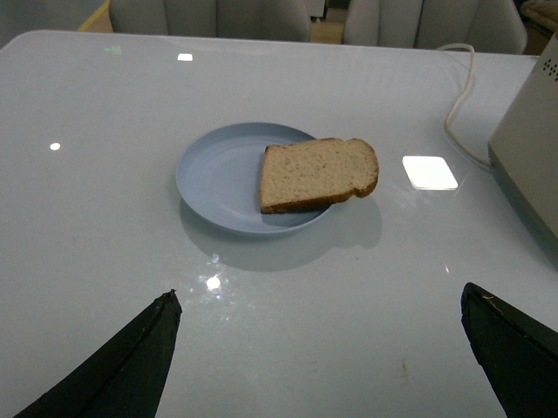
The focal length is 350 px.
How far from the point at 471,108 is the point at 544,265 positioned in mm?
338

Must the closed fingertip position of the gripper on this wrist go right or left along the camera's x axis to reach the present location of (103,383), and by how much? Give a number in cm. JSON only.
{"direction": "left", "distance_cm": 4.2}

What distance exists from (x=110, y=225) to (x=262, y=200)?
0.17m

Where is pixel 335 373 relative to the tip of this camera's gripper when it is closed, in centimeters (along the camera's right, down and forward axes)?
(3.8, 11.1, 18.6)

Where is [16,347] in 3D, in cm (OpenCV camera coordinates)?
(-21.7, 11.0, 28.4)

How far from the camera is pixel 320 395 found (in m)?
0.28

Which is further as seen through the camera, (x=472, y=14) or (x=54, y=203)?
(x=472, y=14)

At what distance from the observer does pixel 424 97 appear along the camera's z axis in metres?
0.63

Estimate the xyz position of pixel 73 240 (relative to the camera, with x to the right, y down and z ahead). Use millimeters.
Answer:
(-214, 28, 361)

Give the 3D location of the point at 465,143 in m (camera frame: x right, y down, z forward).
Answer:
(0.287, -0.109, 0.534)

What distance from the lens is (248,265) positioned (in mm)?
355

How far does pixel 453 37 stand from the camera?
3.011ft

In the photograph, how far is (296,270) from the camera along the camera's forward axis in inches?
13.93

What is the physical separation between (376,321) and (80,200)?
0.35 metres

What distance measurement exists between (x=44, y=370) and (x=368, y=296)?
0.28 m

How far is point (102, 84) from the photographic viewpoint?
583mm

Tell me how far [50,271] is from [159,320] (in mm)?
316

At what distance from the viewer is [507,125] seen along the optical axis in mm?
454

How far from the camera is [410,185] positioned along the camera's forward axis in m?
0.46

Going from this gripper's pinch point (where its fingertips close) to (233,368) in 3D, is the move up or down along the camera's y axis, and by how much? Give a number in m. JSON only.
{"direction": "down", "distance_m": 0.106}

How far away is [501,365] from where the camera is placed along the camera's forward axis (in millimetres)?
84

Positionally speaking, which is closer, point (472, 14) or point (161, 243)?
point (161, 243)

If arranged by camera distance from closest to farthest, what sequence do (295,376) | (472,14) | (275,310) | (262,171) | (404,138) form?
1. (295,376)
2. (275,310)
3. (262,171)
4. (404,138)
5. (472,14)

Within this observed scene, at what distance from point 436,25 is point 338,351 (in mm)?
940

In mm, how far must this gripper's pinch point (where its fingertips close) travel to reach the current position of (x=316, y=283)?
250

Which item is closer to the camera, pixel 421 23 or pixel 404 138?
pixel 404 138

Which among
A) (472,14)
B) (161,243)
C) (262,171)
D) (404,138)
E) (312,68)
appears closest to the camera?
(161,243)
